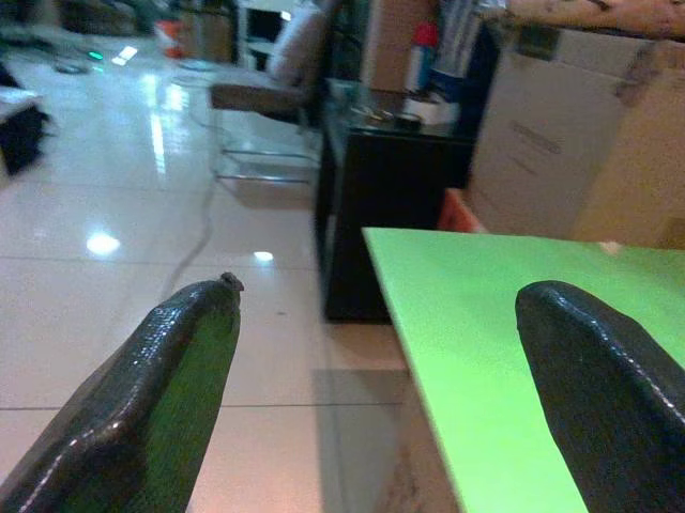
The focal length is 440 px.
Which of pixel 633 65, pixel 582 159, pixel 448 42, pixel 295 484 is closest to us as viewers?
pixel 633 65

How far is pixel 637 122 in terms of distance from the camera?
0.529m

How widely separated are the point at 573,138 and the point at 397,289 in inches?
14.79

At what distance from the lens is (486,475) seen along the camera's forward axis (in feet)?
0.901

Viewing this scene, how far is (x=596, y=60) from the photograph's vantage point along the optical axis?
56.4 cm

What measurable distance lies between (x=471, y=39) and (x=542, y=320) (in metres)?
1.100

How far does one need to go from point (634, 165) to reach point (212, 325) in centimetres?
64.5

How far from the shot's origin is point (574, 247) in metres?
0.595

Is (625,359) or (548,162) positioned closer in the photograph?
(625,359)

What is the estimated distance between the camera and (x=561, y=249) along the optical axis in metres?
0.582

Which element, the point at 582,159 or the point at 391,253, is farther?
the point at 582,159

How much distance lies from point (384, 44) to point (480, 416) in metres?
1.131

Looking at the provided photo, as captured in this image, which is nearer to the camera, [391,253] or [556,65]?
[391,253]

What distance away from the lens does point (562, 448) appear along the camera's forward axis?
3.19 inches

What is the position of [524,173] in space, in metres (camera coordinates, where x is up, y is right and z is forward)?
(0.153, 0.302, 0.722)

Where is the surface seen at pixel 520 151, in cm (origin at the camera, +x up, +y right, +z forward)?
(19.4, 29.9, 73.3)

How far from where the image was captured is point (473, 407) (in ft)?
1.056

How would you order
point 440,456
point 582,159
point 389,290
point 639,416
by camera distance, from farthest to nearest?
point 582,159 > point 389,290 > point 440,456 > point 639,416

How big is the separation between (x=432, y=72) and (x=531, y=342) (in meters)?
1.222

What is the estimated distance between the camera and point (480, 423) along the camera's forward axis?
0.310m

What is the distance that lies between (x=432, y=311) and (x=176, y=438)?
368 millimetres

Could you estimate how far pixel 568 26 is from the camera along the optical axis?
0.645 meters

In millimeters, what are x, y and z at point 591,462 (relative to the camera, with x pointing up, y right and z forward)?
(-33, 41, 72)
